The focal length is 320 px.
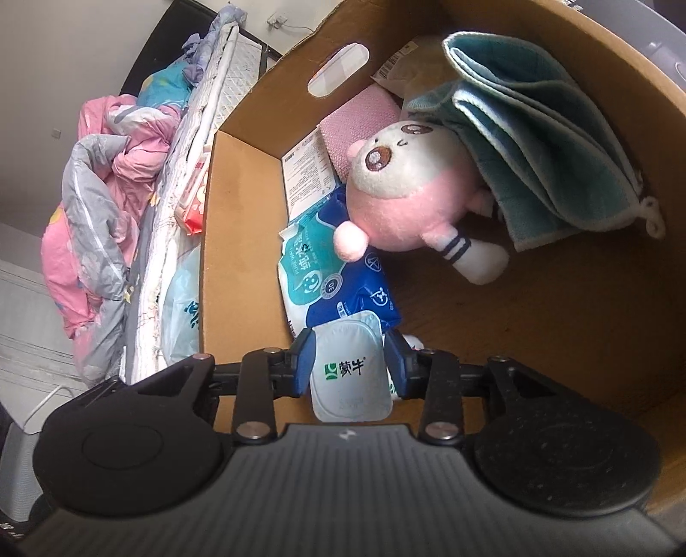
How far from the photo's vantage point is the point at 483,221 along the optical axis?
0.600 ft

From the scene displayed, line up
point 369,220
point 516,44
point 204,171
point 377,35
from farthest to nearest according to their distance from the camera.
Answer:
point 204,171 → point 377,35 → point 369,220 → point 516,44

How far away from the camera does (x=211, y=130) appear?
34.16 inches

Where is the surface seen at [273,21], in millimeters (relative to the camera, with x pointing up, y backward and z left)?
(1366, -1413, 431)

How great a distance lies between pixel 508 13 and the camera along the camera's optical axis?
0.122 metres

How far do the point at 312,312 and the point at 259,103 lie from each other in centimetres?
22.9

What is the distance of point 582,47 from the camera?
8.3 centimetres

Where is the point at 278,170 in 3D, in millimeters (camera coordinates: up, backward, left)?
(107, -363, 84)

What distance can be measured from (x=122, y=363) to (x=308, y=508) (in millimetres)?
872

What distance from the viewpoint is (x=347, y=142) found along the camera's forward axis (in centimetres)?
27.4

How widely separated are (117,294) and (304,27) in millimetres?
1682

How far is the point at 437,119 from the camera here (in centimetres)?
18.0

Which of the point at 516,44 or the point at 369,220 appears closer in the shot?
the point at 516,44

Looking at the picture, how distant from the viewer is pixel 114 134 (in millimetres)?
919

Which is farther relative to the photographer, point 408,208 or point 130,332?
point 130,332

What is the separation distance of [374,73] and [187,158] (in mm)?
659

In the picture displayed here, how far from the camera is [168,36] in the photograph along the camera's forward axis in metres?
1.254

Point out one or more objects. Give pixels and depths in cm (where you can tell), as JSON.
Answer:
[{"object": "box floor", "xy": [536, 342]}, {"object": "teal towel", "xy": [536, 141], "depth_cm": 12.7}, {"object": "pink quilt", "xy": [98, 205], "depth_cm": 81.4}, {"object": "pink plush", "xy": [406, 192], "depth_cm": 16.5}, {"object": "lid", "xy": [350, 369], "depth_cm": 15.5}]
